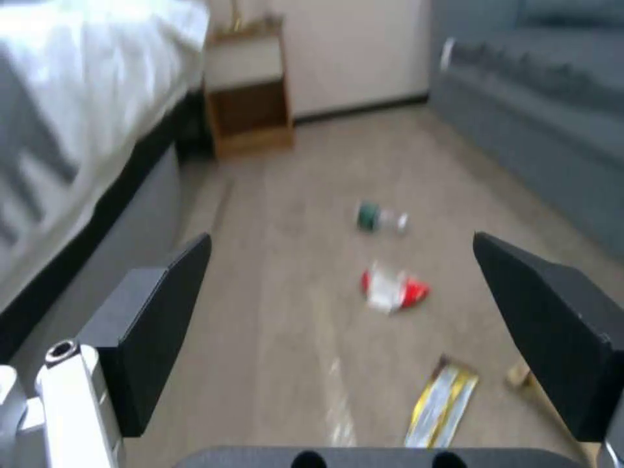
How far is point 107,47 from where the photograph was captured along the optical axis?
783 mm

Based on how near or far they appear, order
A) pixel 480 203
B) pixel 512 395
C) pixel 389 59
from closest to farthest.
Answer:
pixel 512 395, pixel 480 203, pixel 389 59

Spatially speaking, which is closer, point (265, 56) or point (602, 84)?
point (602, 84)

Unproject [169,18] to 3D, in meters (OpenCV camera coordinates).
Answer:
(-0.530, -0.603, 1.158)

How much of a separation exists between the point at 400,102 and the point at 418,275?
131.5 cm

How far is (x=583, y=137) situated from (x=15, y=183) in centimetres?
117.5

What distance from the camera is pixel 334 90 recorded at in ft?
6.084

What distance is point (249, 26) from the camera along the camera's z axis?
145.2 centimetres

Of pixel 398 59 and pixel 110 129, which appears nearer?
pixel 110 129

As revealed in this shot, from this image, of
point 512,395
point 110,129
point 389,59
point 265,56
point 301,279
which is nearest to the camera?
point 512,395

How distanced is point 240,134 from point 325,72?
0.562m

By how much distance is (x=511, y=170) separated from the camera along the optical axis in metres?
1.133

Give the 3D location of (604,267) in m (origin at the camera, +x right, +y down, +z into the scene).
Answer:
(0.702, 0.054, 0.761)

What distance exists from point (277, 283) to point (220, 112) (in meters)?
1.082

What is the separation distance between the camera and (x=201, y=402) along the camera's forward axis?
63.2 centimetres

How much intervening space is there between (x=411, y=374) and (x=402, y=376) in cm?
1.7

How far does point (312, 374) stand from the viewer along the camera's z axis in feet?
2.131

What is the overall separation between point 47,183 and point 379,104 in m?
1.710

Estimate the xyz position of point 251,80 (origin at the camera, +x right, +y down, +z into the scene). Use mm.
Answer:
(-292, -550, 1486)

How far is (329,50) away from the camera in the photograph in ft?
5.818

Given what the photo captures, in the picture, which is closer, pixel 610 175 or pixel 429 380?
pixel 429 380

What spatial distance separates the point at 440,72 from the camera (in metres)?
1.575

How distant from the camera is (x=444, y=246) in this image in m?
0.898
